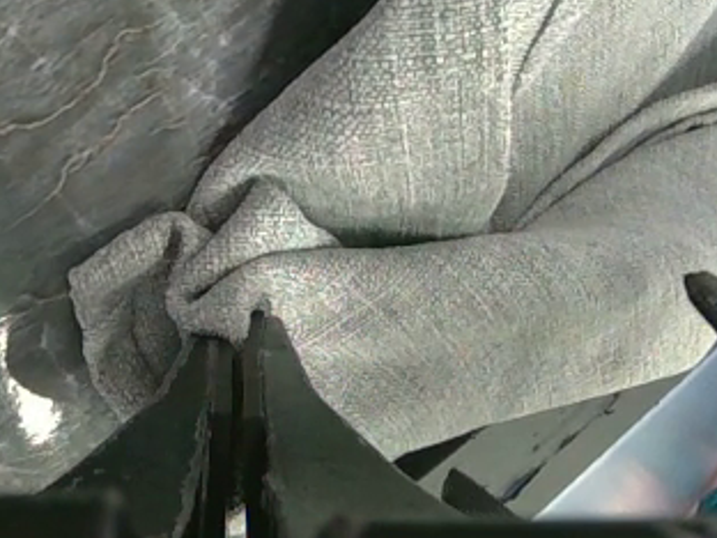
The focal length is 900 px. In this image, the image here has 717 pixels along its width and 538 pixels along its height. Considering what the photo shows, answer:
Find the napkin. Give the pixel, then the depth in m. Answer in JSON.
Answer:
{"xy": [605, 81], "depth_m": 0.221}

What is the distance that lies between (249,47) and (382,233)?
0.048m

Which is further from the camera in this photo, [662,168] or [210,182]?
[662,168]

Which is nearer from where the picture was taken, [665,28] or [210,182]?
[210,182]

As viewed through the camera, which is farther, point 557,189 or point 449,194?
point 557,189

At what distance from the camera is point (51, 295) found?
13.1 centimetres

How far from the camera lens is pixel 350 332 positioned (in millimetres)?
163

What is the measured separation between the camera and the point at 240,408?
0.105 meters

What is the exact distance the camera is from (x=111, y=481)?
0.262 ft

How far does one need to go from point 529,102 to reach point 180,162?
97 millimetres

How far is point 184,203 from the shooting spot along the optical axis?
0.141m

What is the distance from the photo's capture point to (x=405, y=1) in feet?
0.436

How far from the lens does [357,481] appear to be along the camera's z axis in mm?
82

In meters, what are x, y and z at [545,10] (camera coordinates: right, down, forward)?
(0.031, -0.043, 0.153)

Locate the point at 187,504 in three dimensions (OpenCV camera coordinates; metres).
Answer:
(-0.014, 0.019, 0.074)

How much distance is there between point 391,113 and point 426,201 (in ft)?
0.086

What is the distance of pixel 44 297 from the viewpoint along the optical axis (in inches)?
5.11

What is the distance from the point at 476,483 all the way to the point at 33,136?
0.255 metres
